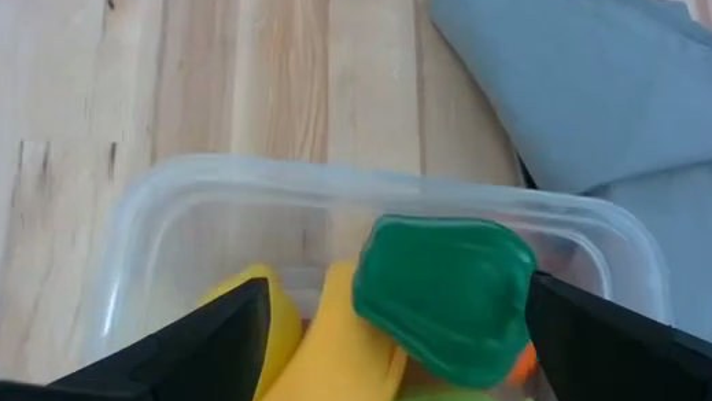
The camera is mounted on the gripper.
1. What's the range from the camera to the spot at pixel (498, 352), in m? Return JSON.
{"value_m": 0.114}
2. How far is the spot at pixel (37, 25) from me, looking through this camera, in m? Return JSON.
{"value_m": 0.201}
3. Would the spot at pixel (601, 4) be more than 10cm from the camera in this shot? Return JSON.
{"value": true}
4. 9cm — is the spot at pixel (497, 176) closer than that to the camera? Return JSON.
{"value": false}
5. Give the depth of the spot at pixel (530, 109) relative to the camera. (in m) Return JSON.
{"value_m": 0.192}
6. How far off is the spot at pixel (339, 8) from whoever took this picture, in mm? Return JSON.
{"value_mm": 226}
